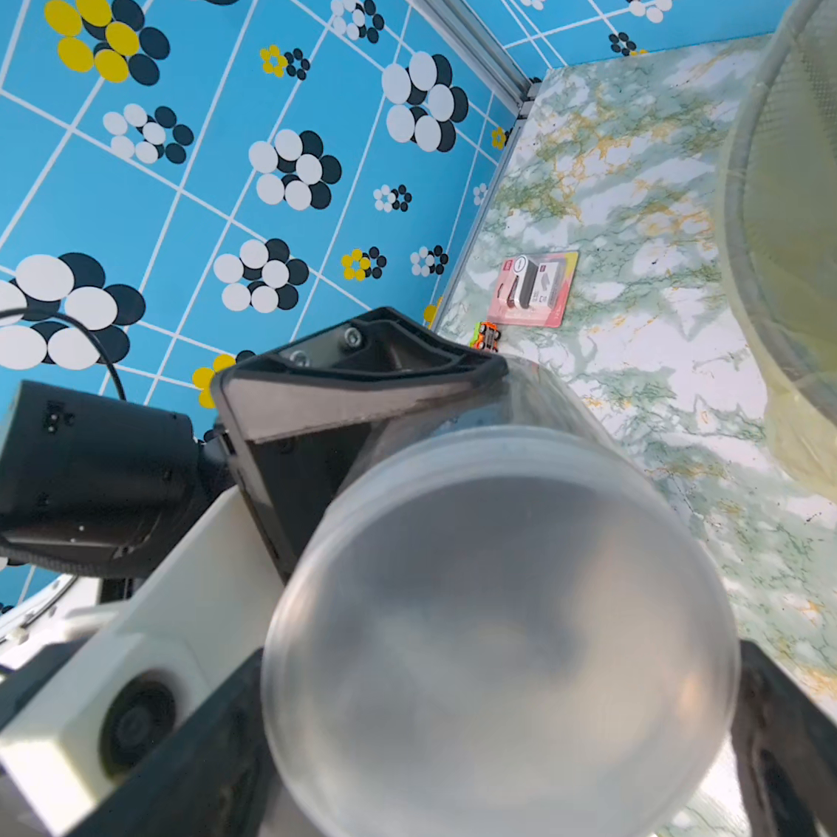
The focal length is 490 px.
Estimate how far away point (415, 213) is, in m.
0.813
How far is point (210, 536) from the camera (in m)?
0.153
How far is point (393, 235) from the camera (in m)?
0.801
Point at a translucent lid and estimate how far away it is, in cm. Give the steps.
Position in the image: (570, 668)
Edge pixels: (268, 635), (735, 635)
Size in the image = 735 - 268 = 467 px
Real size ~ 7.7 cm
Distance = focal length * real size / size in the image = 490 * 7.7 / 467 = 8.1 cm
